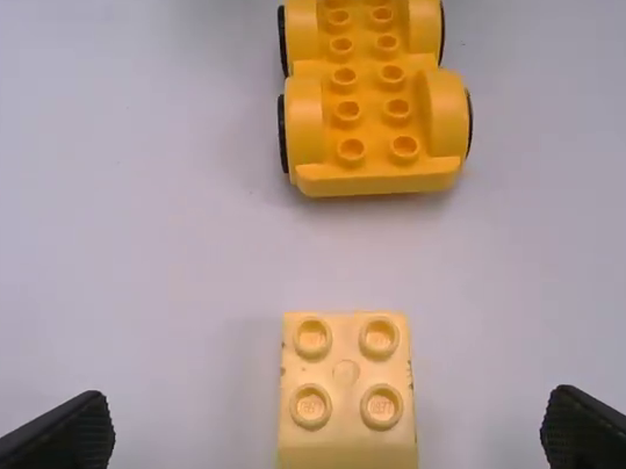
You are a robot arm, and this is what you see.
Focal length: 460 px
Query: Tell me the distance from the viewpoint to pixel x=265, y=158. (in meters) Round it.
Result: around 0.17 metres
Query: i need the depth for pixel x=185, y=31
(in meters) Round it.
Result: around 0.21 metres
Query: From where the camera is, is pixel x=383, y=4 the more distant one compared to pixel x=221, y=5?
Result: no
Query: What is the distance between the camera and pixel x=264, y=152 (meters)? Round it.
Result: around 0.17 metres
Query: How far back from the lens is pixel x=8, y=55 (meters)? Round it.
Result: around 0.20 metres
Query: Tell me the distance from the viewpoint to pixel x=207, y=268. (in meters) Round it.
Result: around 0.14 metres
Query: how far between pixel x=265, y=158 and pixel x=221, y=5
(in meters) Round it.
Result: around 0.10 metres
